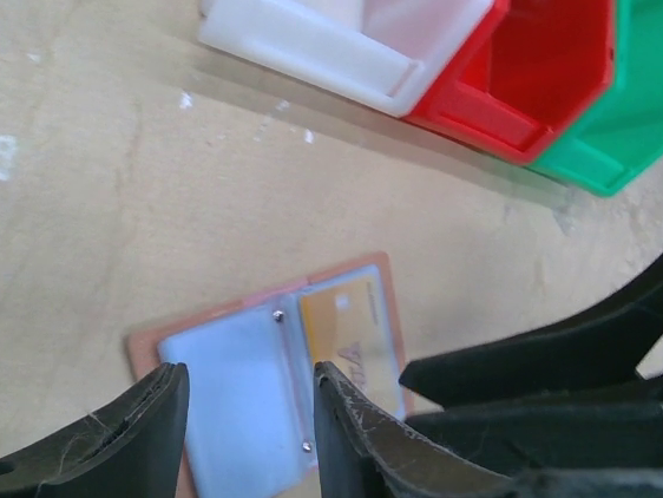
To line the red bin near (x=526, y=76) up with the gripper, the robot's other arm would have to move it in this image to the left.
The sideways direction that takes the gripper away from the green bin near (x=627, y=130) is left.
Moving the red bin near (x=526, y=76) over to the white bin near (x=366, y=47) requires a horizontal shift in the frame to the left.
